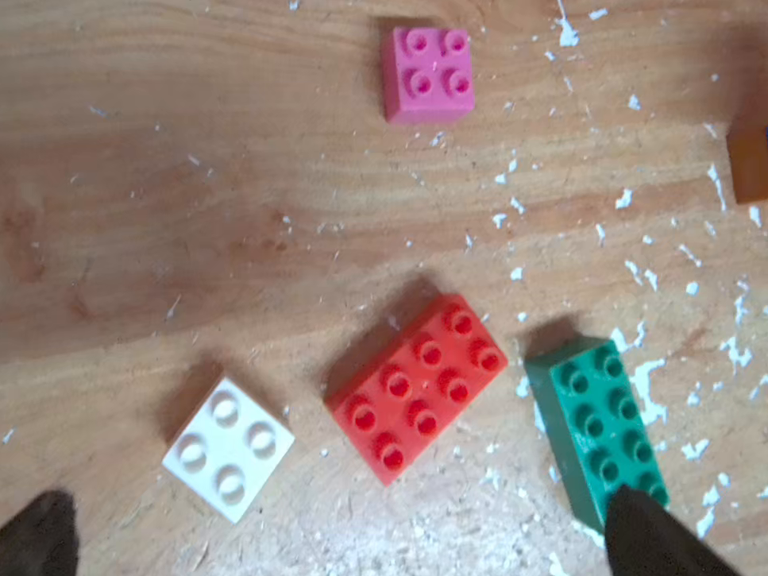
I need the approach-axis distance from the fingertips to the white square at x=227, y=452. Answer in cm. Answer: 6.3 centimeters
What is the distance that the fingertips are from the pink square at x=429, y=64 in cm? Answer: 16.4 centimeters
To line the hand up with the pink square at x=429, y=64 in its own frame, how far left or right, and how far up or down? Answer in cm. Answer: 3.8 centimeters right and 4.1 centimeters up
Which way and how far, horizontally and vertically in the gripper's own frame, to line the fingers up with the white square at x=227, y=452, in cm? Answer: 3.5 centimeters left and 5.9 centimeters down
